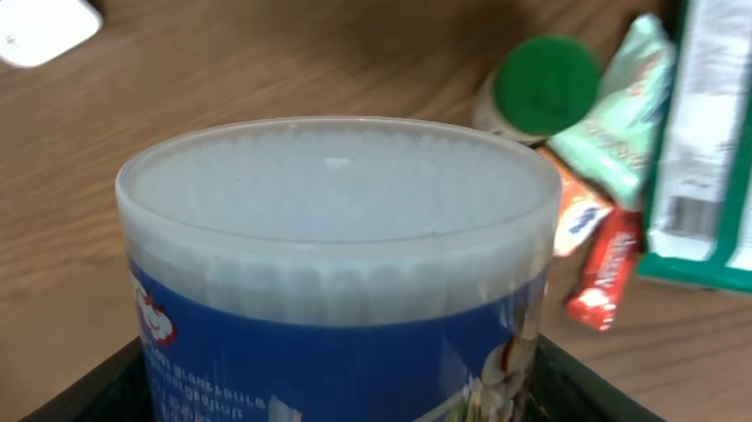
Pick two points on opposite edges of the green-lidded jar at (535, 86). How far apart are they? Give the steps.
True size ≈ 6.7 cm
Edge pixels: (493, 74), (592, 104)
Apparent size = √((592 − 493)² + (104 − 74)²) = 103 px
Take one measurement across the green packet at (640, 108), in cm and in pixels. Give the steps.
True size ≈ 10.9 cm
Edge pixels: (591, 179), (673, 63)
Apparent size = √((673 − 591)² + (179 − 63)²) = 142 px
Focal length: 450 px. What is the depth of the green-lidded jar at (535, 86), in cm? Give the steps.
Distance = focal length × true size / apparent size = 450 × 6.7 / 103 = 29.3 cm
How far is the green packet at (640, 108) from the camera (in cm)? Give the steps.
Distance = focal length × true size / apparent size = 450 × 10.9 / 142 = 34.5 cm
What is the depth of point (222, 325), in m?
0.065
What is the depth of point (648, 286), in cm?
36.4
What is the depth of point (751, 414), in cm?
35.4
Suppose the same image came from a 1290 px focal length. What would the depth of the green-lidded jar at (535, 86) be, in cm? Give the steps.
Distance = focal length × true size / apparent size = 1290 × 6.7 / 103 = 83.9 cm
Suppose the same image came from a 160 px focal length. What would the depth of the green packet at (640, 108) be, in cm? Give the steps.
Distance = focal length × true size / apparent size = 160 × 10.9 / 142 = 12.3 cm
